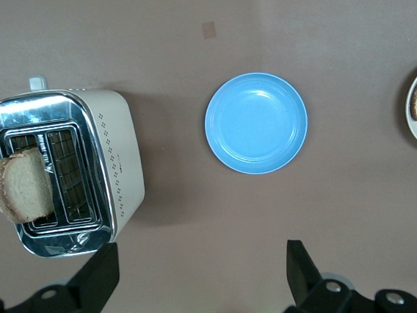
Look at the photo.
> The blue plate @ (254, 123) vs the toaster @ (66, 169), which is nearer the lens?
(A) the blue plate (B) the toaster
B
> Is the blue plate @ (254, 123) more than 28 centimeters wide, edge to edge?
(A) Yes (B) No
B
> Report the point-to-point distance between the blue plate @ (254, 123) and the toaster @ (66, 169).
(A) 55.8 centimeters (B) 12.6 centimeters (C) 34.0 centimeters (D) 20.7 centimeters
C
